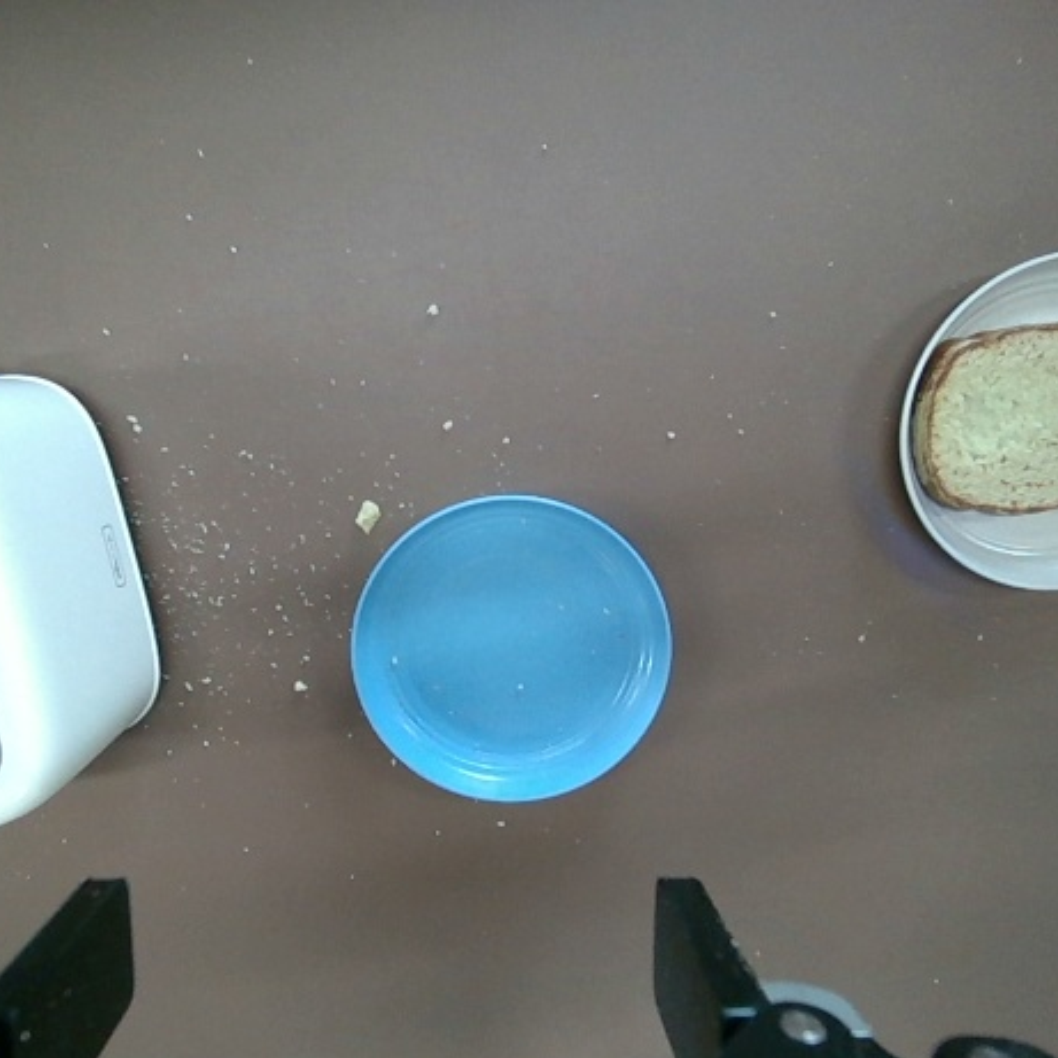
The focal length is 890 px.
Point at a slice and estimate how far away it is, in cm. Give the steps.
Position in the image: (1033, 414)
Opposite edges: (1038, 326), (1048, 507)
Size in pixels = sqrt((1048 - 1038)^2 + (507 - 326)^2) = 181 px
Actual size ≈ 10.6 cm
Distance from the camera = focal length * actual size / size in pixels = 890 * 10.6 / 181 = 52.1 cm
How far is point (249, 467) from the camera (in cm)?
55.4
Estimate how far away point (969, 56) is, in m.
0.498
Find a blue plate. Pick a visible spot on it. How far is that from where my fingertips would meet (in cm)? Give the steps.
Where the fingertips would meet: pixel (397, 897), depth ≈ 16.4 cm
Blue plate: pixel (515, 620), depth ≈ 56.2 cm
Ahead = object depth - fingertip depth = 56.2 - 16.4 = 39.8 cm
Right of the fingertips ≈ 4.9 cm
Down from the fingertips ≈ -2.5 cm
Distance = sqrt(ahead^2 + right^2 + down^2) = sqrt(39.8^2 + 4.9^2 + (-2.5)^2) = 40.2 cm
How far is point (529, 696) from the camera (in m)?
0.572
